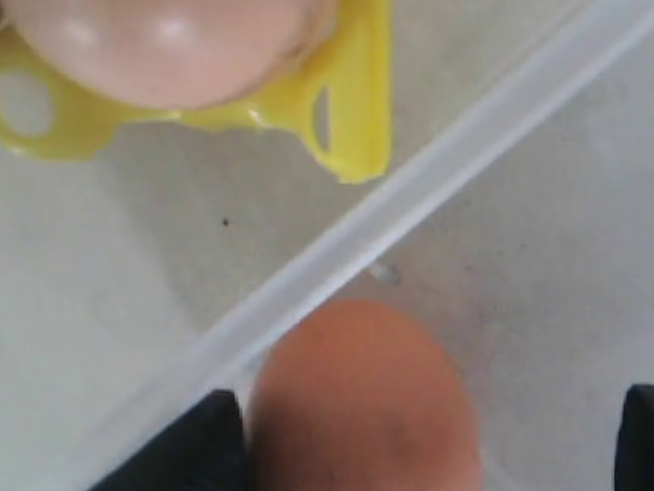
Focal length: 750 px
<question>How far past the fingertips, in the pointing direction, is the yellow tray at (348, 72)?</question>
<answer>It's 0.8 cm.</answer>
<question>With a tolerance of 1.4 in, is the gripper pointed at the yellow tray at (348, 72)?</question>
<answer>no</answer>
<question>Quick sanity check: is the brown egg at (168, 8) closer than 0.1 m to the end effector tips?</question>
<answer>yes</answer>
